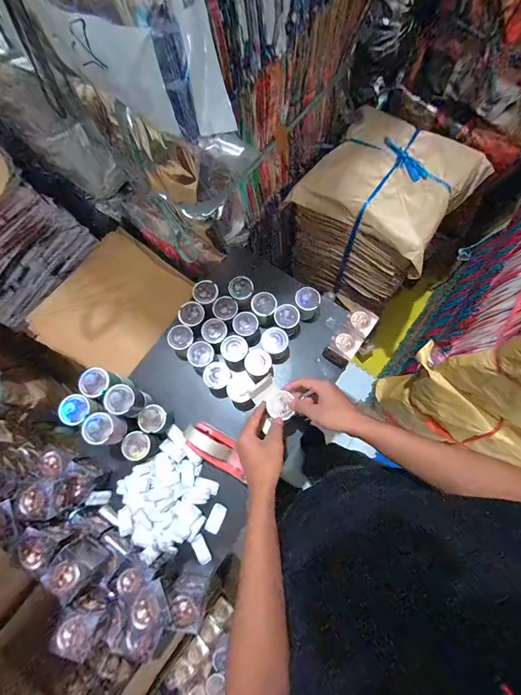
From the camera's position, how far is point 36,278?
0.913m

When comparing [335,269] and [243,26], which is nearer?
[243,26]

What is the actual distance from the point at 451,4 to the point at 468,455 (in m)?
0.949

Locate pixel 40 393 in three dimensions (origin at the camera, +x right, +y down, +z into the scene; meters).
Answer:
(-0.767, 0.160, 1.101)

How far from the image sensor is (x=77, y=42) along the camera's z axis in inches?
15.96

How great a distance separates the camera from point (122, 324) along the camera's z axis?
0.886m

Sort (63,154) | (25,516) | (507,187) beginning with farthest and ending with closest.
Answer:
(507,187)
(63,154)
(25,516)

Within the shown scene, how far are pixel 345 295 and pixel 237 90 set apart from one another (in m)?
0.739

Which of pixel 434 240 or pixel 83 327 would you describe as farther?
pixel 434 240

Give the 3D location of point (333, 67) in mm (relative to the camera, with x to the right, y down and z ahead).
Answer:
(174, -664, 749)

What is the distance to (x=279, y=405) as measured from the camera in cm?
59.9

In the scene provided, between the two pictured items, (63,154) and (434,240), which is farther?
(434,240)

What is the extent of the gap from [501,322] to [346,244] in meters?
0.477

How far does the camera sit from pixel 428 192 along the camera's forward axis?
0.795 m

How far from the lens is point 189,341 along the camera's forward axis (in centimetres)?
69.1

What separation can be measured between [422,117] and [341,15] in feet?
1.378

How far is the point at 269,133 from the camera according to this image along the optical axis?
0.698 m

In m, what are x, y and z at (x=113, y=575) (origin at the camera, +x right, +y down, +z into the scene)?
(-0.261, 0.406, 0.561)

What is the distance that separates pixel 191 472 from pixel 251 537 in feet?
0.860

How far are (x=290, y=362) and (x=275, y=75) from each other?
558mm

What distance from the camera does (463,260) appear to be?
123.1 centimetres

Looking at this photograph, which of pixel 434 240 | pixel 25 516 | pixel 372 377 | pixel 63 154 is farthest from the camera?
pixel 372 377

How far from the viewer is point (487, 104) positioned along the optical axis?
0.777 metres
